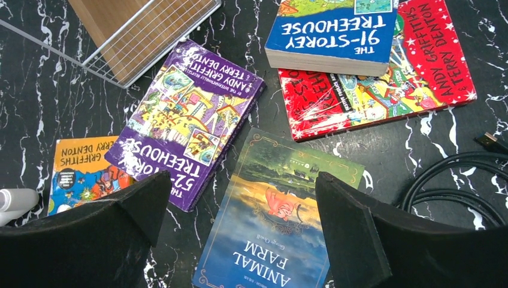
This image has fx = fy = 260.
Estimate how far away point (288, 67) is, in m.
0.312
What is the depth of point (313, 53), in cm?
28.0
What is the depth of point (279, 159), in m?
0.322
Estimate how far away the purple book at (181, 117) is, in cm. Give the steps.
True size ≈ 13.2 cm
Edges: (145, 94), (227, 147)
Size in the image = √((227 - 145)² + (147 - 94)²) = 98 px
Depth = focal length × true size / size in the image = 260 × 13.2 / 98 = 35.0 cm
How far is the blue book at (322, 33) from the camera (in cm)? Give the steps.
True size ≈ 12.8 cm
Edges: (271, 31), (392, 38)
Size in the image = √((392 - 271)² + (38 - 31)²) = 121 px
Depth = focal length × true size / size in the image = 260 × 12.8 / 121 = 27.5 cm
